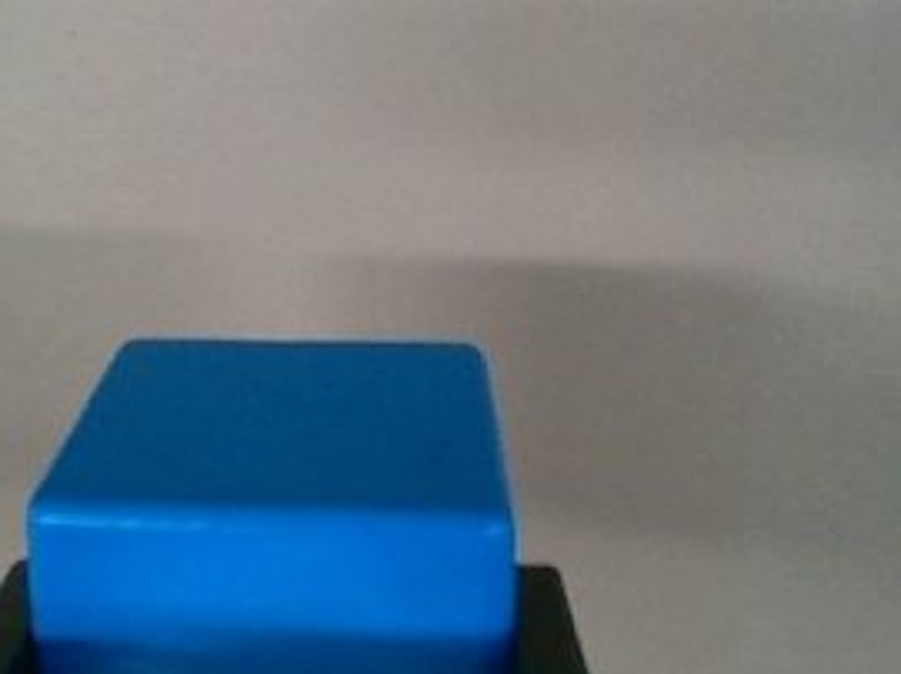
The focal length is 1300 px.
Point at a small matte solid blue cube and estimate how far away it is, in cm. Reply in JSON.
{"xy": [271, 525], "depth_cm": 12.9}
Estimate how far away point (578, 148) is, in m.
0.26
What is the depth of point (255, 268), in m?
0.27
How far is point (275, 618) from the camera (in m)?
0.13
